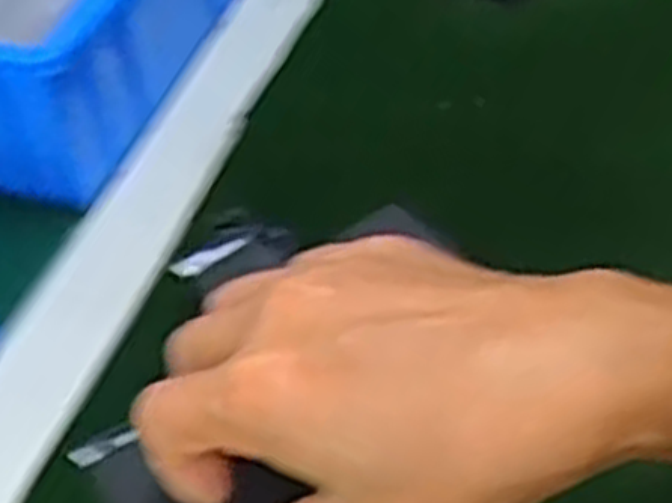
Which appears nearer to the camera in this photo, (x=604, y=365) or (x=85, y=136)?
(x=604, y=365)

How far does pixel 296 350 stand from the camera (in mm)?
283

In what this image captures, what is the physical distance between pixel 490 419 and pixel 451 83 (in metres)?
0.274

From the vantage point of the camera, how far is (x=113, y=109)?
1.641ft

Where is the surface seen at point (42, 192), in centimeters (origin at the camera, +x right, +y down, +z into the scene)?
(-11.8, -2.4, 48.6)

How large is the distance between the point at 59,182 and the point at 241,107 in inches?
3.47

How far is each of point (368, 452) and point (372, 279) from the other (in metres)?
0.044

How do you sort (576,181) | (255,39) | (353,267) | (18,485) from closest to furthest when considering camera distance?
(353,267) < (18,485) < (576,181) < (255,39)

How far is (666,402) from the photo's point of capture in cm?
27.4

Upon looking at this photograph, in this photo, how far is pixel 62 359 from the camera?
437 mm

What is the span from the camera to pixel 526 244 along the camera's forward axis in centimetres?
49.5

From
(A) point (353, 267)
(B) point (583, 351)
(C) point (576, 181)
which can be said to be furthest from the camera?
(C) point (576, 181)

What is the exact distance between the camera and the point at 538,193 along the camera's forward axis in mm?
483

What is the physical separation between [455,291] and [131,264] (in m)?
0.208

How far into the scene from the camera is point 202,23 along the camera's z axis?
56.6 cm

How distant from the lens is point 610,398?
27.1 cm

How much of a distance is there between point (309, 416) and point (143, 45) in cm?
26.7

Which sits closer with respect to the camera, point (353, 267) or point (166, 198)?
point (353, 267)

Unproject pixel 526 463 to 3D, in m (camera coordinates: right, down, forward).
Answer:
(0.043, 0.048, 0.272)

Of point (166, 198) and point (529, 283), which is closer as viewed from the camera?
point (529, 283)

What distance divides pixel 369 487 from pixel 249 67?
307 mm

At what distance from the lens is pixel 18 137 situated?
471 mm

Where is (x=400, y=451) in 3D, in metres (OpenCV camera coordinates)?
(0.015, 0.046, 0.275)
